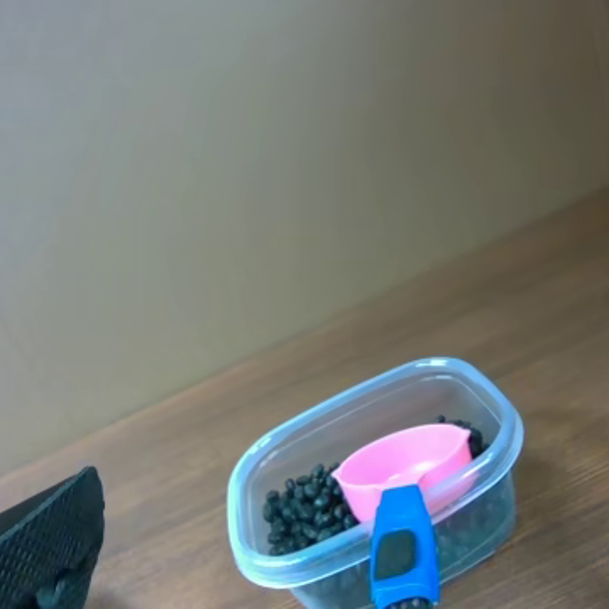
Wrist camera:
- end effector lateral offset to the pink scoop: right 3 cm
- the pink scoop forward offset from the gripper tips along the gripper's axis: 16 cm
